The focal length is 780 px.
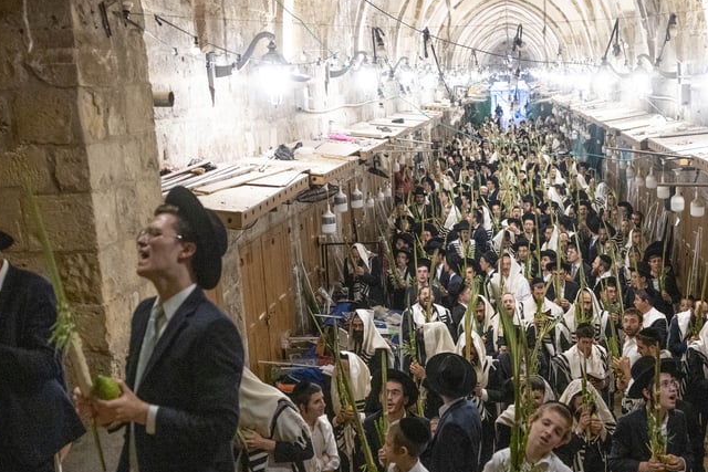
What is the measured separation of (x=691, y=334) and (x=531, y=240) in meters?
4.59

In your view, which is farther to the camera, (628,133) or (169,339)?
(628,133)

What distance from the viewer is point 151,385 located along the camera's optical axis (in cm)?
259

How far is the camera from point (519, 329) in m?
4.77

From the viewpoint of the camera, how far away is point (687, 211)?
44.2 feet

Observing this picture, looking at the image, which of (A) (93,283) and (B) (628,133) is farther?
(B) (628,133)

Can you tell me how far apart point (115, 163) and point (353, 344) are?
353cm

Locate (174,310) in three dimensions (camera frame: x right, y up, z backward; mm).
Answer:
(-568, -240, -2623)

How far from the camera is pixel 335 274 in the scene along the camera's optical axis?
44.6 ft

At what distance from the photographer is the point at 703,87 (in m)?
12.1

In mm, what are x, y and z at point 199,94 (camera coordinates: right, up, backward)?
(-1609, 1513, -8651)

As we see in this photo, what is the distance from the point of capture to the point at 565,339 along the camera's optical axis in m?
7.31

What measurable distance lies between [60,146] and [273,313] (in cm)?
535

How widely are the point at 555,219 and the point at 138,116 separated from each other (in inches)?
313

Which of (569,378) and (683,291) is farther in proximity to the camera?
(683,291)

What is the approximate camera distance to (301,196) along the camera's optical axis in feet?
31.9

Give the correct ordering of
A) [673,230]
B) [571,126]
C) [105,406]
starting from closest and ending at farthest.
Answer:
1. [105,406]
2. [673,230]
3. [571,126]

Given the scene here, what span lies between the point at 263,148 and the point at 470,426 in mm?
6890

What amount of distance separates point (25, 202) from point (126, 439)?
2796 millimetres

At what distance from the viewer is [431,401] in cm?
605

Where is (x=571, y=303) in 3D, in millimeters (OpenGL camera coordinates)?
(2281, -709, -7905)

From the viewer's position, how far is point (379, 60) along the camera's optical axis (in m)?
20.4

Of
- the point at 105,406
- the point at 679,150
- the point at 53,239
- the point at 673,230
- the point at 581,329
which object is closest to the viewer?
the point at 105,406
